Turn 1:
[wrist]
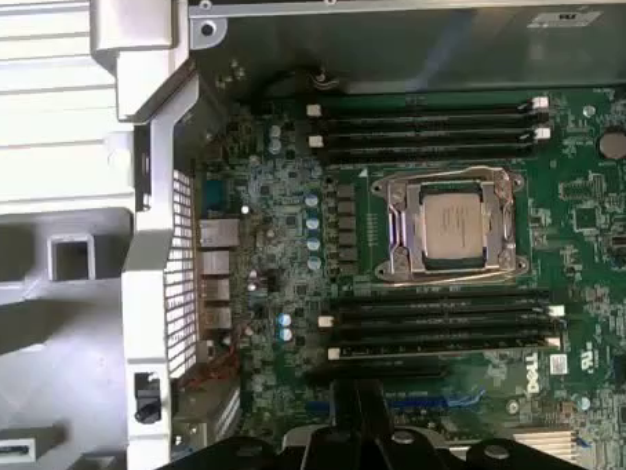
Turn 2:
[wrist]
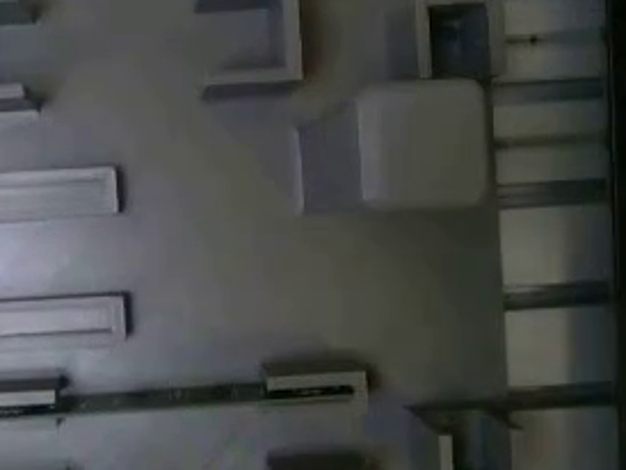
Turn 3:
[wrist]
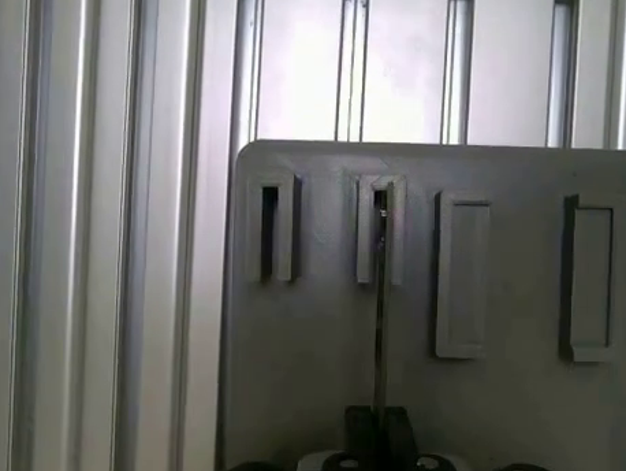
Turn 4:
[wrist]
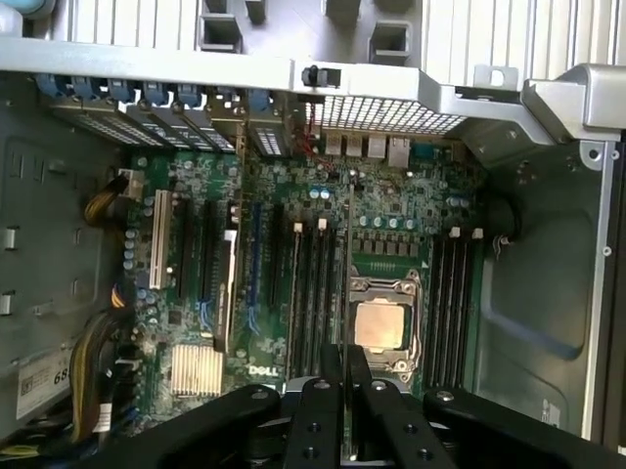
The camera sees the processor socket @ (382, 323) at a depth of 34.1 cm.
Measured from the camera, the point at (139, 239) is 34.2 cm away.
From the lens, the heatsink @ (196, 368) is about 33.9 cm away.
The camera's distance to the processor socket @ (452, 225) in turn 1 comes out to 35.4 cm.
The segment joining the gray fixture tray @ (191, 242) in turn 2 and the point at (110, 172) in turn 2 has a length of 4.0 cm.
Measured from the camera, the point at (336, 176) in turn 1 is 36.4 cm away.
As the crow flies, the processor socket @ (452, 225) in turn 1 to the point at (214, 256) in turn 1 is 15.5 cm.
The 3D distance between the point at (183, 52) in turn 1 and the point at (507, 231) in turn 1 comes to 23.7 cm.
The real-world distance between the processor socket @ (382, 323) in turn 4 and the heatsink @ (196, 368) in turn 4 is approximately 16.8 cm.
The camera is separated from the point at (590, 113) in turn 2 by 36.8 cm.
